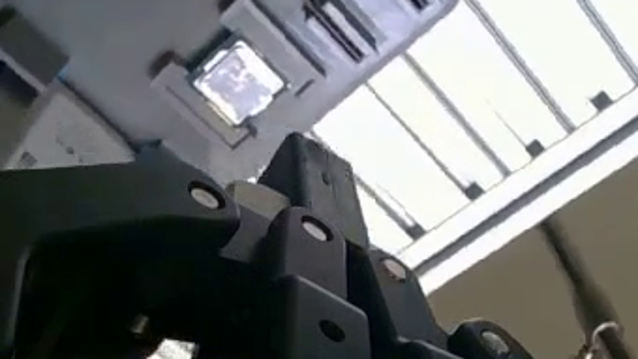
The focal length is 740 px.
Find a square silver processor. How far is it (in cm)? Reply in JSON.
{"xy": [237, 81], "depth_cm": 35.4}
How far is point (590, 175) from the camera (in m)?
0.397
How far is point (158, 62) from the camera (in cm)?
36.0
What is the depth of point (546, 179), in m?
0.404
